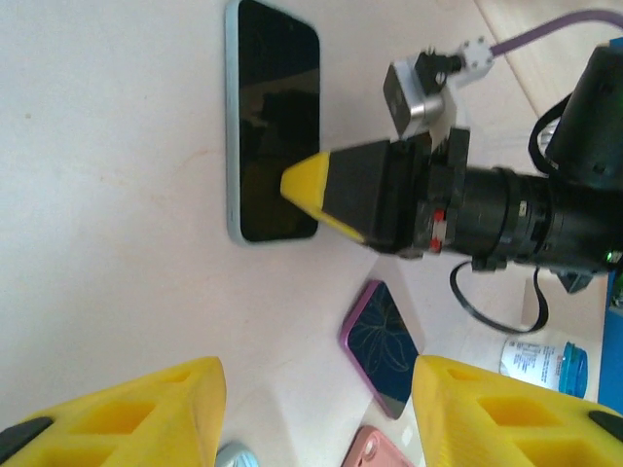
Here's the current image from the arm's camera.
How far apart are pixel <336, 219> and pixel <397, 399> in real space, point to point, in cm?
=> about 24.6 cm
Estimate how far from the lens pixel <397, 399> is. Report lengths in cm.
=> about 37.7 cm
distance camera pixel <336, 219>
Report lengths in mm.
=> about 218 mm
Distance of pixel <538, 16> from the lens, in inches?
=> about 19.9 in
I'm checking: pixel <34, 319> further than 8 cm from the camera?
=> yes
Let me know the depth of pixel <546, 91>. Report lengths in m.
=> about 0.676 m
